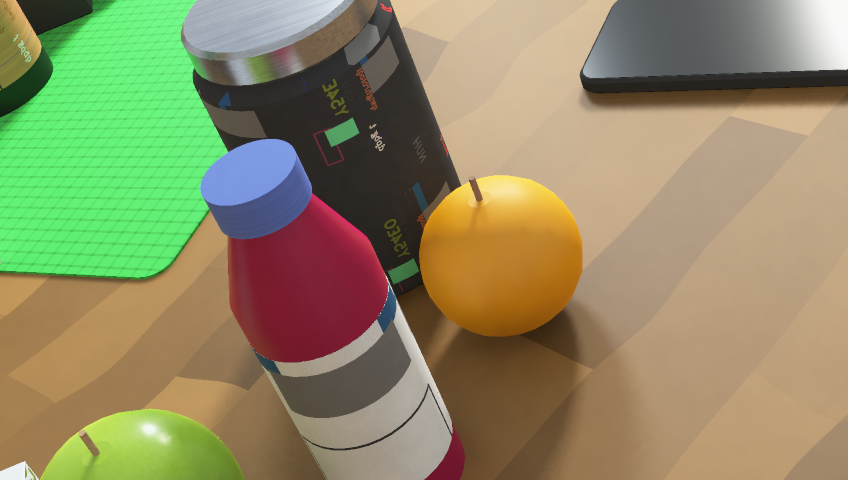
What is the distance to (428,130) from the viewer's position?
0.525m

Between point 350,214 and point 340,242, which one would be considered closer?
point 340,242

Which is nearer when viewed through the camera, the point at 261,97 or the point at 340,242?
the point at 340,242

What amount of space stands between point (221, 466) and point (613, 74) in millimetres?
267

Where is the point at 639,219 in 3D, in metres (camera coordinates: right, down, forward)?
(0.086, -0.008, 0.538)

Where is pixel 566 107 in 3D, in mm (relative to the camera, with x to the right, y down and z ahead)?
(64, -60, 611)

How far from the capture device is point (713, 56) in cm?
59.0

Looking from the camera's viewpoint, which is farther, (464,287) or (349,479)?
(464,287)

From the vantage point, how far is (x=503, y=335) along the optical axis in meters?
0.495

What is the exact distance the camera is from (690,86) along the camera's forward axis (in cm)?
58.7

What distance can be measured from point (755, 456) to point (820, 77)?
19.5cm

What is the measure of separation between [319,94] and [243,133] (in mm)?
35

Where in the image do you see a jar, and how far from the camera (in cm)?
(330, 109), 48.6 cm

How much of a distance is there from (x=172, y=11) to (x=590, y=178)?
0.348 metres

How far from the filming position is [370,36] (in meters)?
0.490

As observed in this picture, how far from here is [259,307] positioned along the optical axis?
40.2cm

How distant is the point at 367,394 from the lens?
422mm

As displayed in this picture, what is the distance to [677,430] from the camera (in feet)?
1.481
